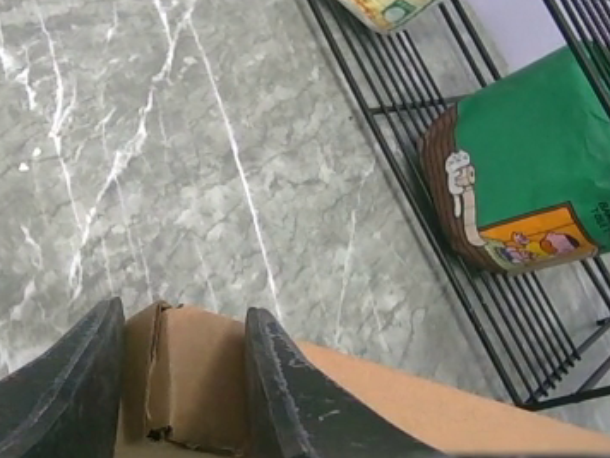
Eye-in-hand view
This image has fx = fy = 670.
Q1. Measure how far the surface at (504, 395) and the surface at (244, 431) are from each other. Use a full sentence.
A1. The direct distance between the surface at (504, 395) and the surface at (244, 431) works out to 34.7 centimetres.

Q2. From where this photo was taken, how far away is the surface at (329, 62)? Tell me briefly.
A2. The depth of the surface at (329, 62) is 46.9 centimetres.

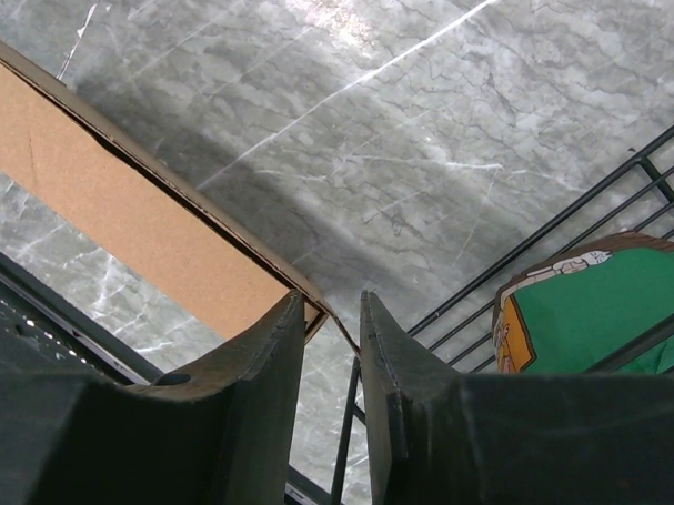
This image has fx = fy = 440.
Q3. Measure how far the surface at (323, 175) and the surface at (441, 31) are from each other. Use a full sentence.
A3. The direct distance between the surface at (323, 175) and the surface at (441, 31) works out to 10.7 centimetres.

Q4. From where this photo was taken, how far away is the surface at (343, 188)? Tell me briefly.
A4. The depth of the surface at (343, 188) is 27.4 centimetres.

